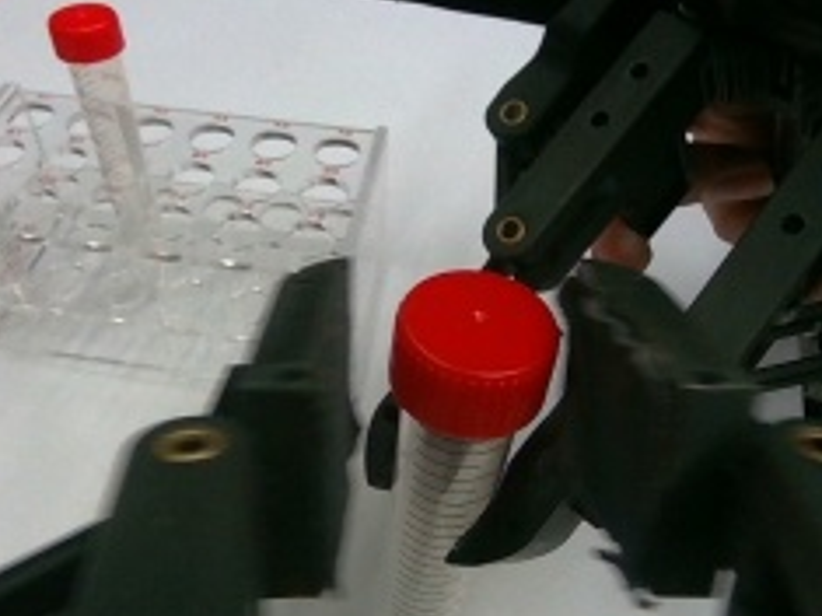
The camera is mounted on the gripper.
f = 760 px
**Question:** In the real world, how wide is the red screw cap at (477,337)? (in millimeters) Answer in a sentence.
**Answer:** The red screw cap at (477,337) has a width of 19 mm.

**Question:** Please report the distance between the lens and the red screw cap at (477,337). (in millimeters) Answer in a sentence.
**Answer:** The red screw cap at (477,337) is at a depth of 93 mm.

